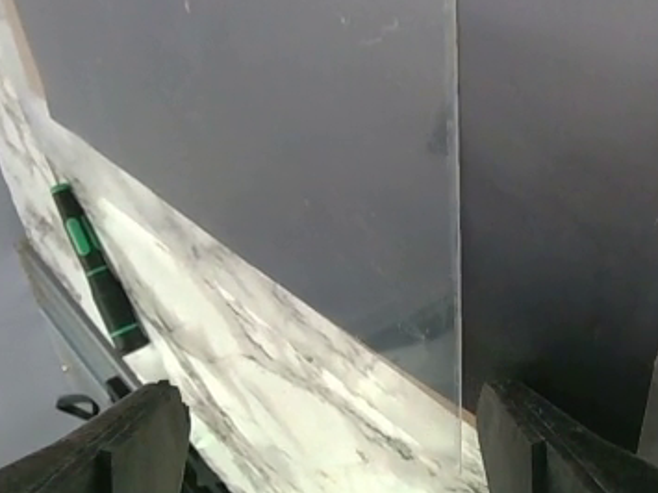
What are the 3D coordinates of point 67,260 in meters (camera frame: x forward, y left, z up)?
(0.502, 0.177, -0.010)

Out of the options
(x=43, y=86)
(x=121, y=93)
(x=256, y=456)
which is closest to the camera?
(x=121, y=93)

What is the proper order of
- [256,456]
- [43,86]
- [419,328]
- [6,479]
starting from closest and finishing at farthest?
[6,479] < [419,328] < [256,456] < [43,86]

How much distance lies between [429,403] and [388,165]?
66mm

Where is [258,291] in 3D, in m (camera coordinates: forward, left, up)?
(0.242, 0.023, -0.015)

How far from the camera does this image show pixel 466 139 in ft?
0.42

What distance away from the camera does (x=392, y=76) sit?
137 mm

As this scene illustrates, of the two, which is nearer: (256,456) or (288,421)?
(288,421)

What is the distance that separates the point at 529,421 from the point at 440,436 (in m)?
0.07

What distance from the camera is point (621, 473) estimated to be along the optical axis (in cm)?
8.8

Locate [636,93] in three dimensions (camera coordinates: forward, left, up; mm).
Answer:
(96, -41, 20)

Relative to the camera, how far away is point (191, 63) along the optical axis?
20.7 cm

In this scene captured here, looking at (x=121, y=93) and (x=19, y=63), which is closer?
(x=121, y=93)

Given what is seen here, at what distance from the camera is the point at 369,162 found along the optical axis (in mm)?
155

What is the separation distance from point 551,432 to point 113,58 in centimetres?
20.7

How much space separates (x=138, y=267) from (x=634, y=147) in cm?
29.1

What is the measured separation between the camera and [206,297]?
0.949 ft

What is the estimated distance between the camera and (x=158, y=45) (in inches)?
8.67

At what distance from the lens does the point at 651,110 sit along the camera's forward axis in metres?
0.10

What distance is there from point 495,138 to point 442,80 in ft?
0.05

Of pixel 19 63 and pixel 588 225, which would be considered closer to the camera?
pixel 588 225

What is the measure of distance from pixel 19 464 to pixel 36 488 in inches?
0.45

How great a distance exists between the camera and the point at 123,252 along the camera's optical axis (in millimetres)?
367
